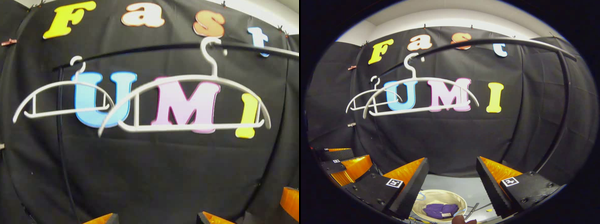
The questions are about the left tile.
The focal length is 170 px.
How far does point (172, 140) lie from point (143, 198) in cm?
40.7

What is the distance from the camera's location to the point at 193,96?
30.54 inches

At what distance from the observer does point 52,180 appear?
30.40 inches

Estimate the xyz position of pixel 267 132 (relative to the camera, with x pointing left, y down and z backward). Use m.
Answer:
(-0.741, 0.110, -0.830)

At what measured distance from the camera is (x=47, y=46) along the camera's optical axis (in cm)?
75.3

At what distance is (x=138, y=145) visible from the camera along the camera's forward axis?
77.8cm

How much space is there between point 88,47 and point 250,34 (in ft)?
3.301

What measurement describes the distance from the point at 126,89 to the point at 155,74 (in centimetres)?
16.5

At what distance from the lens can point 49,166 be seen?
2.534 ft

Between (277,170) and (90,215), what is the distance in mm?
1244

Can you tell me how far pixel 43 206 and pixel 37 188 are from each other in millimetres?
151

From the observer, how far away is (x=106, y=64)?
2.594 ft

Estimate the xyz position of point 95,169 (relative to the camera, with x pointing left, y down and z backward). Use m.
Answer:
(0.285, 0.326, -0.766)

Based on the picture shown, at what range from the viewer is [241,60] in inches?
32.24

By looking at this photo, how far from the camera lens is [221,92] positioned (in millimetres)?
800

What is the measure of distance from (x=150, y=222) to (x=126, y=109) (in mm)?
771

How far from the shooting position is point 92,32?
78.2 centimetres

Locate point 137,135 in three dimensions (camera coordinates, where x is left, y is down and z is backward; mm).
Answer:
(60, 128, -778)
